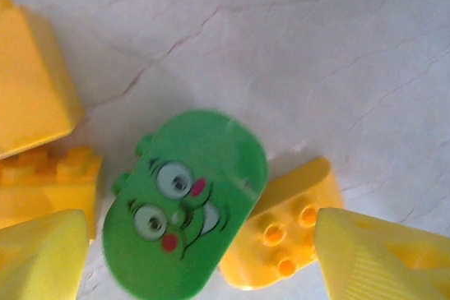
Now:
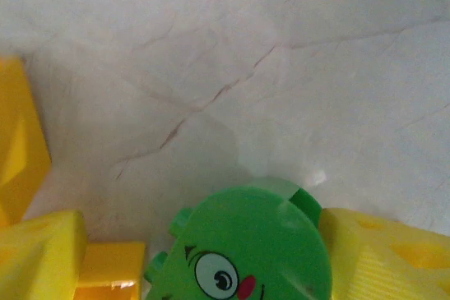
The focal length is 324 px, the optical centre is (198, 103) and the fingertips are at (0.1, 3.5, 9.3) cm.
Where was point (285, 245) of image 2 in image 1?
[231, 151]
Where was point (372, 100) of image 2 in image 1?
[298, 56]
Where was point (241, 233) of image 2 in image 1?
[196, 144]
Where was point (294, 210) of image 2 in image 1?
[238, 125]
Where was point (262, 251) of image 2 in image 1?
[212, 157]
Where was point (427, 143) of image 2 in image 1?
[342, 91]
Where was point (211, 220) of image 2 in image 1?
[171, 137]
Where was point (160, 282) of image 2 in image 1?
[126, 191]
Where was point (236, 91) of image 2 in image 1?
[187, 46]
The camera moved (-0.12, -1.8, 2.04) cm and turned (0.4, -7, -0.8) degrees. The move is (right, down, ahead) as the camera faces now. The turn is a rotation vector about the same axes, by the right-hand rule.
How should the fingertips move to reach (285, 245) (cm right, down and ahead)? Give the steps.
Match in image 1: (231, 151)
Lens distortion: small
Corrected for the turn = (231, 151) rotated by (-0.4, 7, 0.8) degrees = (271, 155)
Parallax in y = 155 - 245 = -90 px
Pixels from centre = 155 - 103 = 52 px
Depth = (focal length * move down - pixels from centre * move ahead) / parallax = (324 * (-1.8) - 52 * 2.04) / (-90) = (-583.2 - 106.08) / (-90) = -689.28 / (-90) = 7.7 cm
Right of the camera = (x - centre x) * depth / focal length = (285 - 198) * 7.7 / 324 = 2.1 cm
Down from the camera = (y - centre y) * depth / focal length = (245 - 103) * 7.7 / 324 = 3.4 cm
Offset = (right, down, depth) - fingertips = (2.1, 3.4, 7.7) - (0.1, 3.5, 9.3) = (2.0, -0.1, -1.6) cm
Between the fingers? maybe
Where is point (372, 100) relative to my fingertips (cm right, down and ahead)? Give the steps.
Match in image 1: (298, 56)
Lens distortion: small
Corrected for the turn = (298, 56) rotated by (-0.4, 7, 0.8) degrees = (344, 58)
Parallax in y = 58 - 100 = -42 px
Pixels from centre = 58 - 103 = -45 px
Depth = (focal length * move down - pixels from centre * move ahead) / parallax = (324 * (-1.8) - (-45) * 2.04) / (-42) = (-583.2 - (-91.8)) / (-42) = -491.4 / (-42) = 11.7 cm
Right of the camera = (x - centre x) * depth / focal length = (372 - 198) * 11.7 / 324 = 6.3 cm
Down from the camera = (y - centre y) * depth / focal length = (100 - 103) * 11.7 / 324 = -0.1 cm
Offset = (right, down, depth) - fingertips = (6.3, -0.1, 11.7) - (0.1, 3.5, 9.3) = (6.2, -3.6, 2.4) cm
Between the fingers? no
